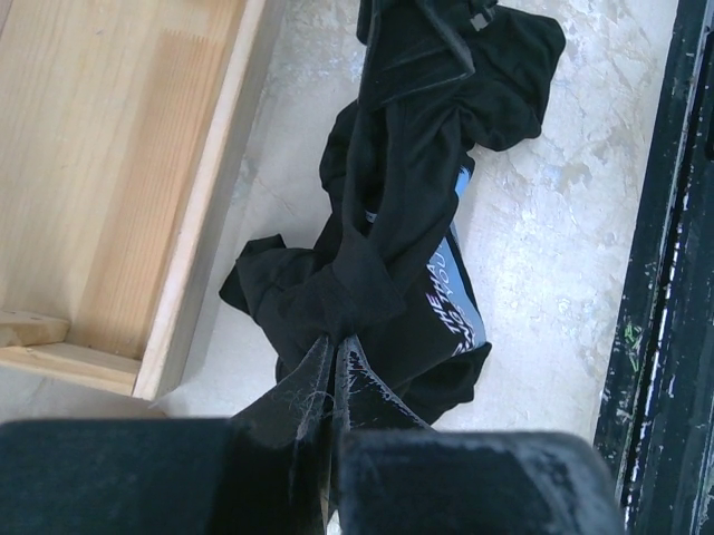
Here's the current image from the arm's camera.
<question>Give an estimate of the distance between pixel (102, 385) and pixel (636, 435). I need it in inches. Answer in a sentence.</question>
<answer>The distance of pixel (102, 385) from pixel (636, 435) is about 17.5 in.</answer>
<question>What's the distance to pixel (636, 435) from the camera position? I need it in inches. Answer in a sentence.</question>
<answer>The distance between the lens and pixel (636, 435) is 15.3 in.</answer>
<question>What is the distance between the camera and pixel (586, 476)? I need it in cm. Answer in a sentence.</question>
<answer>Along the camera's viewing axis, pixel (586, 476) is 3.1 cm out.</answer>
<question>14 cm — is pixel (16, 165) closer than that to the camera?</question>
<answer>no</answer>
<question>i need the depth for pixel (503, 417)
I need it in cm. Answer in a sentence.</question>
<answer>The distance from the camera to pixel (503, 417) is 37.7 cm.</answer>
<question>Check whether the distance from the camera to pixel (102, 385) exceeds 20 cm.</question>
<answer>yes</answer>
